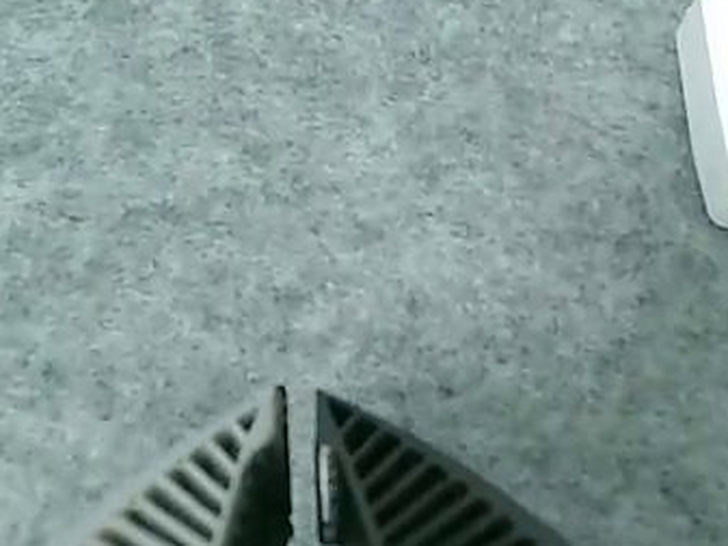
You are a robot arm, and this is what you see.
1. What is the distance between the grey felt table at (33, 57) and the surface at (476, 540), measured point to point? Use a full sentence.
A straight line from the grey felt table at (33, 57) to the surface at (476, 540) would be 11.9 cm long.
2. What is the distance between the surface at (513, 65) and the surface at (305, 162), measured point to point? Use a full sentence.
A straight line from the surface at (513, 65) to the surface at (305, 162) would be 4.1 cm long.
3. What is the distance between the surface at (683, 499) and the surface at (430, 316), measured point to point? Use a full sentence.
A straight line from the surface at (683, 499) to the surface at (430, 316) would be 5.0 cm long.
4. What is the distance between the surface at (649, 469) and the surface at (277, 264), measured point to point? Use a full sentence.
A straight line from the surface at (649, 469) to the surface at (277, 264) would be 6.9 cm long.
5. Depth estimate for the surface at (305, 162), please. Use a full sentence.
The z-distance from the camera to the surface at (305, 162) is 16.7 cm.
6. What distance is the grey felt table at (33, 57) from the camera at? Use a full sentence.
The distance from the camera to the grey felt table at (33, 57) is 17.1 cm.
7. What is the distance between the camera and the surface at (430, 316)? Use a full sentence.
In this image, the depth of the surface at (430, 316) is roughly 16.2 cm.
